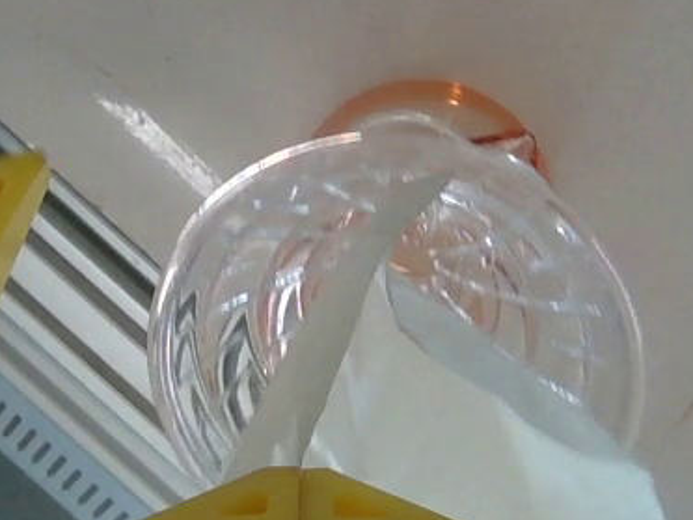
**Question:** Tell me if the spot at (x=587, y=86) is nearer to the camera than 45 centimeters. Reply YES or NO.
**Answer:** YES

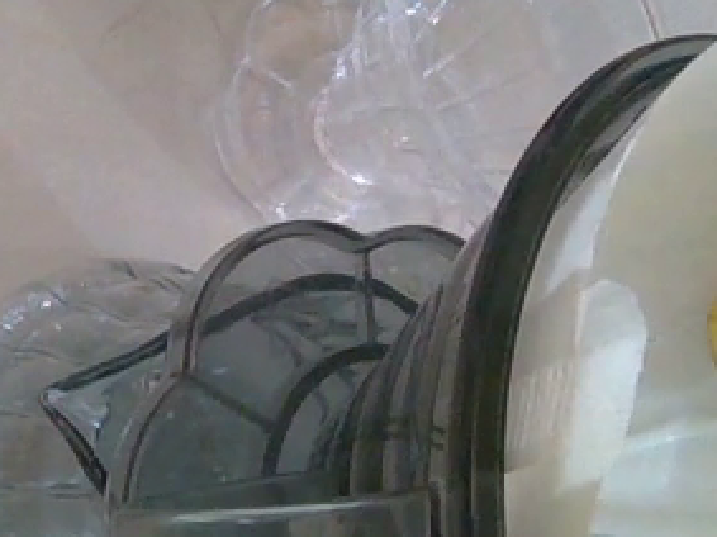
**Question:** Tell me if the spot at (x=520, y=262) is nearer to the camera than 4.1 centimeters. Reply YES or NO.
**Answer:** NO

